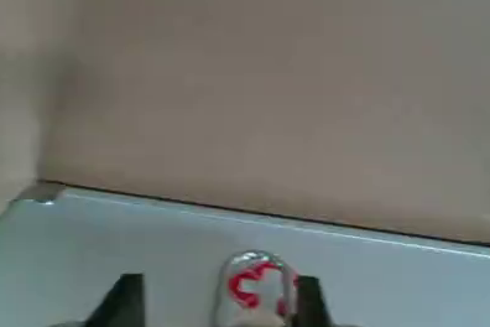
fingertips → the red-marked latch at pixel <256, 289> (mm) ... 20
